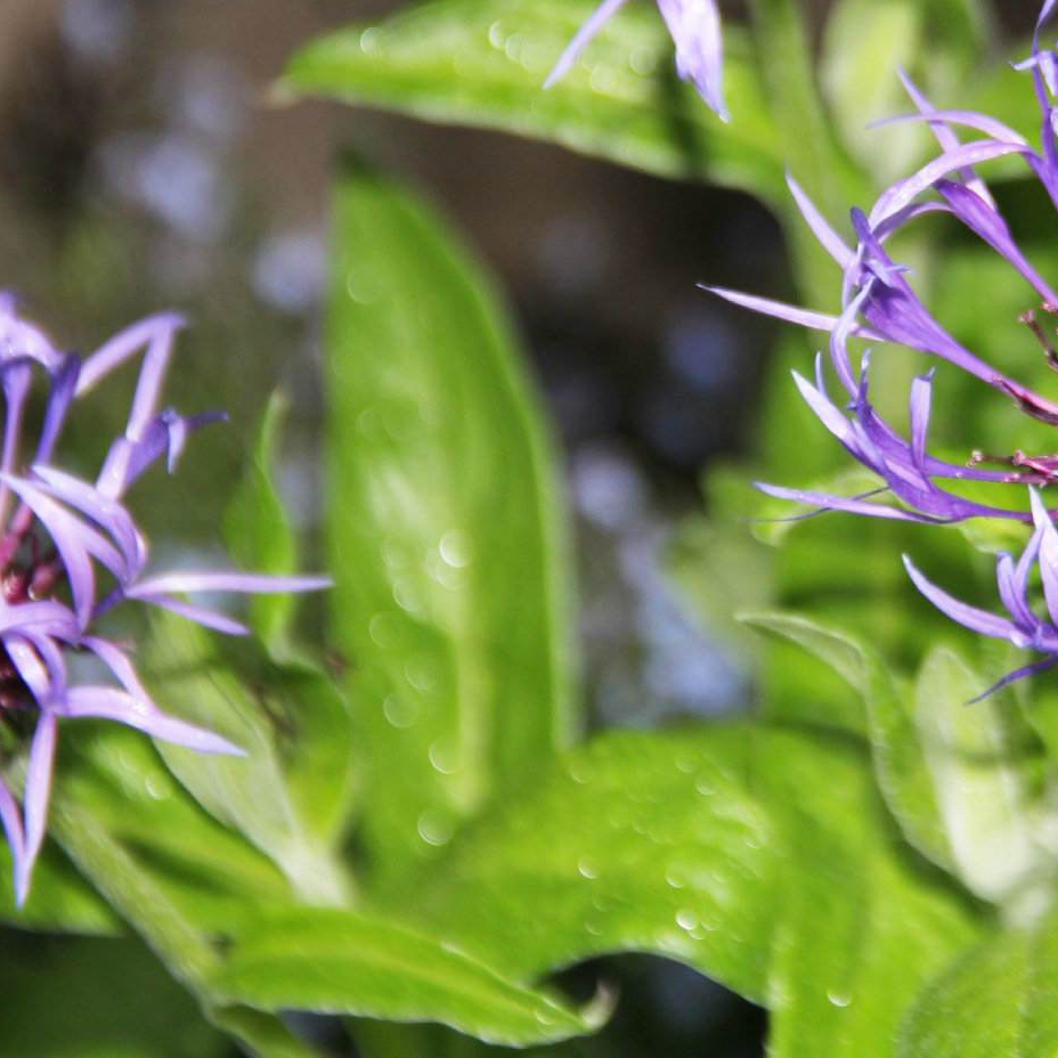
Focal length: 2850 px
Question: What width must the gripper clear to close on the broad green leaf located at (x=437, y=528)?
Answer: About 2.0 centimetres.

